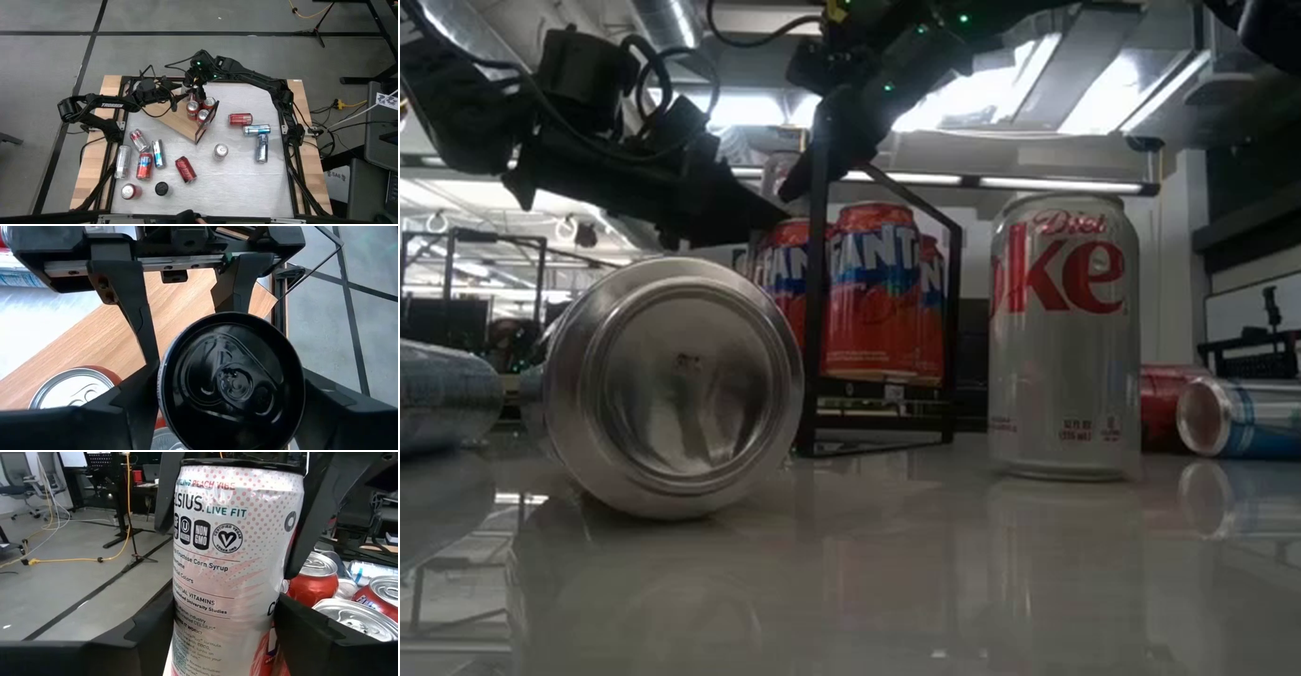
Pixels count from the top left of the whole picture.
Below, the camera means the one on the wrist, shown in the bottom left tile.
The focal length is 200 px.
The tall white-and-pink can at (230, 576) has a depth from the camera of 7.5 cm.
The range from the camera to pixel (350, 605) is 13.9 cm.
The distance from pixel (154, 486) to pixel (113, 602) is 123.2 cm.
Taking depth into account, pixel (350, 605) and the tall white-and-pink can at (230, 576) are 11.5 cm apart.
